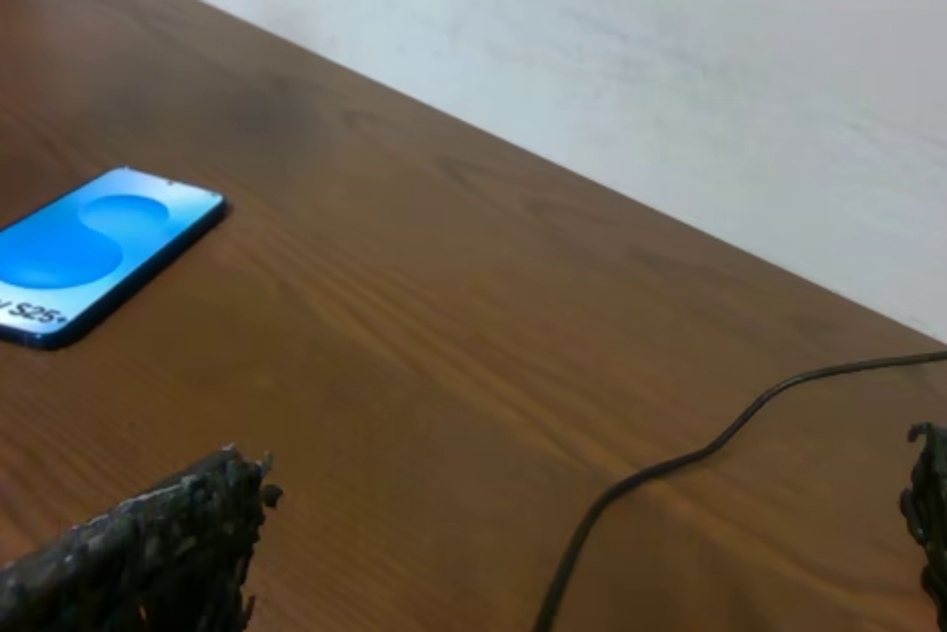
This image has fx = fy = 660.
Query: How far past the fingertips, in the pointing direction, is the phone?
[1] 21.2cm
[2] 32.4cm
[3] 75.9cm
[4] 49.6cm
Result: [1] 21.2cm
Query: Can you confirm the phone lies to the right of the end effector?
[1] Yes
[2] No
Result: [2] No
